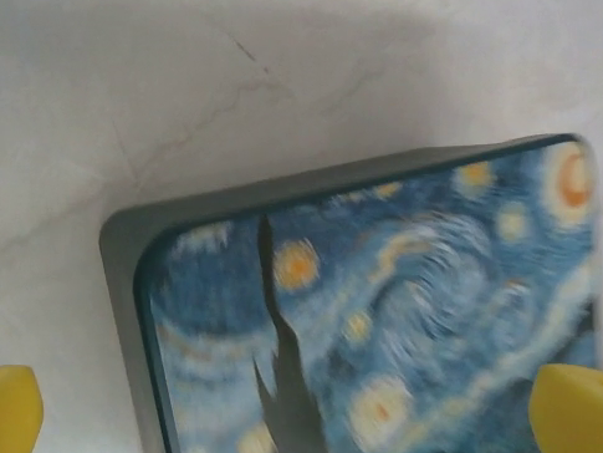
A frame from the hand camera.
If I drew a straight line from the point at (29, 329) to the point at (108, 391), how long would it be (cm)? It's about 3.7 cm.
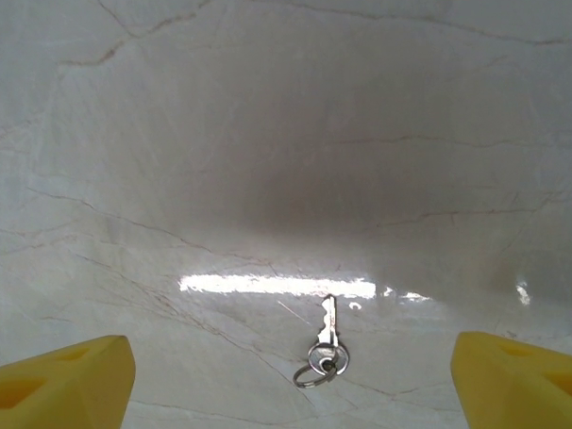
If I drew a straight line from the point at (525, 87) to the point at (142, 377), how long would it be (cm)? It's about 17.4 cm.
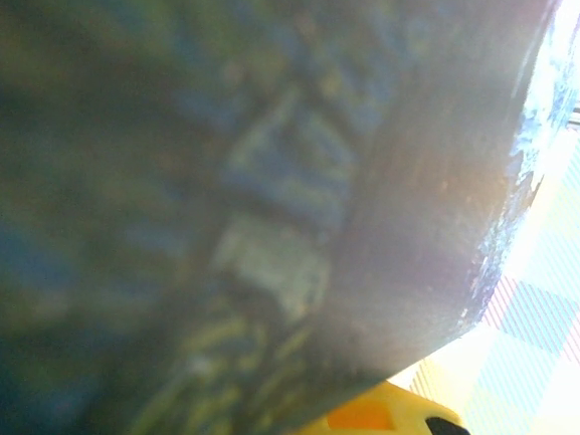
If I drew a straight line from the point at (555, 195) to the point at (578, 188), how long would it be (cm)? It's about 3.4 cm.
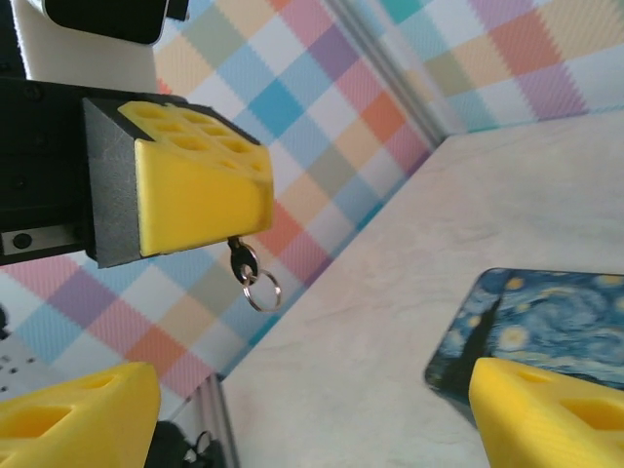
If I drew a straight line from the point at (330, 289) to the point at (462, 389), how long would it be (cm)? It's about 43.5 cm.
